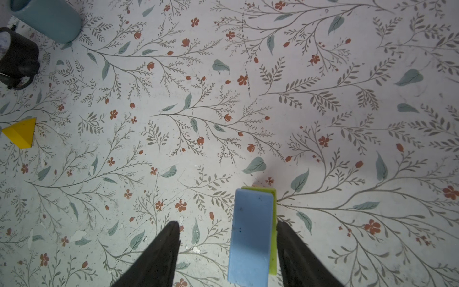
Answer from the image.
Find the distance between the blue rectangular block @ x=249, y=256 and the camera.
0.115 meters
